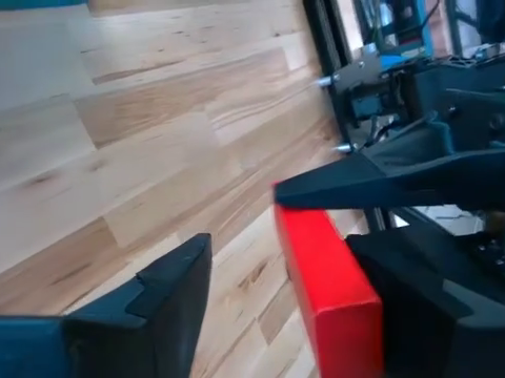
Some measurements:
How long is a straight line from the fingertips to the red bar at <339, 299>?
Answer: Approximately 1.4in.
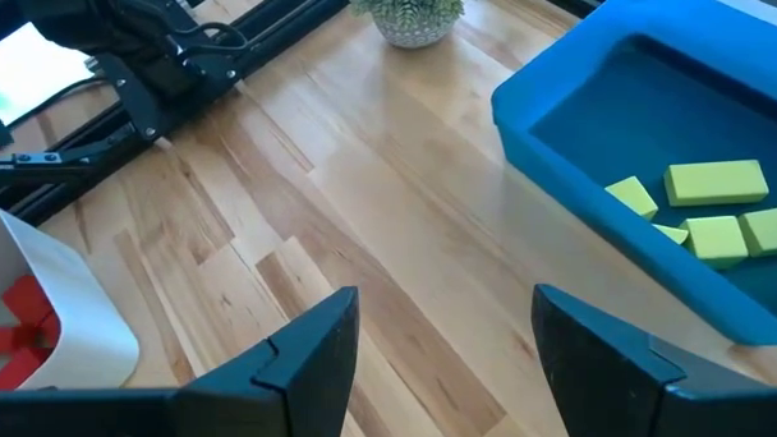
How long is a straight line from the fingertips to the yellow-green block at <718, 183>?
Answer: Approximately 11.6in.
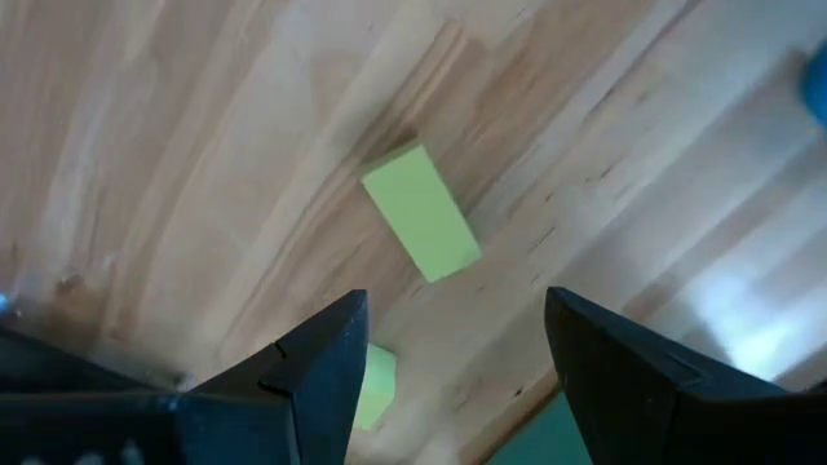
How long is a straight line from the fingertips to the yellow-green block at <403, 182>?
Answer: Approximately 3.1in.
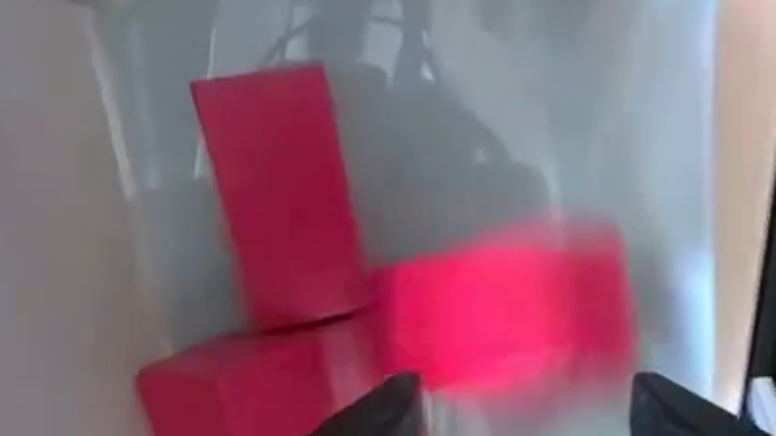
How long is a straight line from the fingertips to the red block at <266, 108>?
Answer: Approximately 3.8in.
